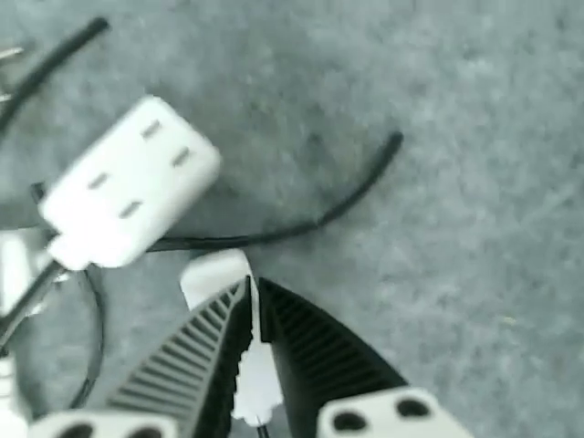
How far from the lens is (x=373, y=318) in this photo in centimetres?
14.2

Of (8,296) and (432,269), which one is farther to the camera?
(432,269)

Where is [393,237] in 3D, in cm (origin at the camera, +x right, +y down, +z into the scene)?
(3.4, 0.6, 13.9)

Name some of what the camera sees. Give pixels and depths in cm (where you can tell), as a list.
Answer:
- black cord (357, 196)
- small white plug (218, 273): 12.9 cm
- white outlet block (129, 193): 11.3 cm

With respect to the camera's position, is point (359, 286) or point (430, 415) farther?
point (359, 286)

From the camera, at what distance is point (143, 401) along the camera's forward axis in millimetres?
77

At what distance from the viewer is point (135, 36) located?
129mm

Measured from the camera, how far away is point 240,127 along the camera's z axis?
0.436 feet

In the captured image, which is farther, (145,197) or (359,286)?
(359,286)

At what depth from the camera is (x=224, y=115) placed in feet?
0.435

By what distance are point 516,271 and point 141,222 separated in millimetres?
122

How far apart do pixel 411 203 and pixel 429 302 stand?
0.035 m

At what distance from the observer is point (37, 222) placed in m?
0.136

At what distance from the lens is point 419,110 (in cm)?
13.4

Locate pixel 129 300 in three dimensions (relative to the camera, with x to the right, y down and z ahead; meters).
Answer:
(-0.055, 0.027, 0.139)

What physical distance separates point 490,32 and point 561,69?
0.027 metres

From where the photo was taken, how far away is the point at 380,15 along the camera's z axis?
130 millimetres

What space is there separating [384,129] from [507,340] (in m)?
0.085
